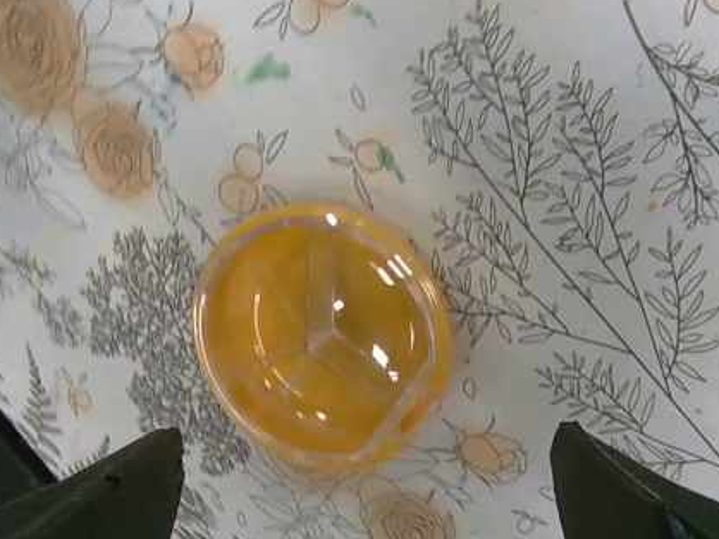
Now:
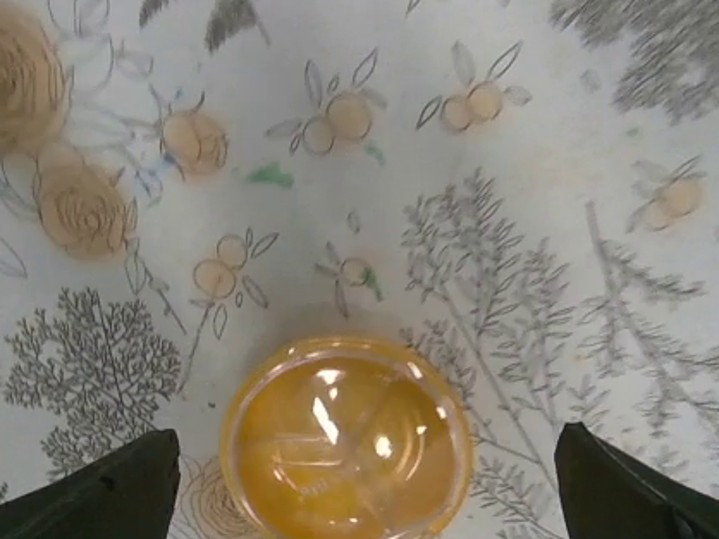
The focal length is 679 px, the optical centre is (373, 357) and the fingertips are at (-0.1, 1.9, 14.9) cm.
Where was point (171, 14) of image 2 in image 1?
out of view
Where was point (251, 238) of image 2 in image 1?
[263, 142]
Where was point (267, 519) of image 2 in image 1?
[304, 444]
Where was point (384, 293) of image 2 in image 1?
[405, 173]
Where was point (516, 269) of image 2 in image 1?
[550, 110]
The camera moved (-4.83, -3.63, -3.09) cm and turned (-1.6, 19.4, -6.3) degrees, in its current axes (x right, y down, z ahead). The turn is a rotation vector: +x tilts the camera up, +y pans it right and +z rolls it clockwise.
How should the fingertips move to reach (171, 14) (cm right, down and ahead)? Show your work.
Same point in image 1: out of view, so can't triangulate
Depth by eye ≈ 17.8 cm
Right of the camera ≈ -5.4 cm
Down from the camera ≈ -9.1 cm
Offset = (right, down, depth) - fingertips = (-5.4, -9.1, 17.8) - (-0.1, 1.9, 14.9) = (-5.3, -11.0, 2.9) cm
Would the fingertips close on that exact spot? no
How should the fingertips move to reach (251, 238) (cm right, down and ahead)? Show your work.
Same point in image 1: (263, 142)
Lens distortion: small
With the camera's turn undone = (263, 142) rotated by (1.6, -19.4, 6.3) degrees = (31, 68)
Shift in x = 31 - 251 = -220 px
Pixels from centre = 31 - 373 = -342 px
Depth = (focal length · move right - pixels from centre · move ahead) / shift = (679 · (-4.83) - (-342) · (-3.09)) / (-220) = (-3279.57 - 1056.78) / (-220) = -4336.35 / (-220) = 19.7 cm
Right of the camera = (x - centre x) · depth / focal length = (251 - 373) · 19.7 / 679 = -3.5 cm
Down from the camera = (y - centre y) · depth / focal length = (238 - 357) · 19.7 / 679 = -3.5 cm
Offset = (right, down, depth) - fingertips = (-3.5, -3.5, 19.7) - (-0.1, 1.9, 14.9) = (-3.4, -5.4, 4.8) cm
Would the fingertips close on that exact spot? no
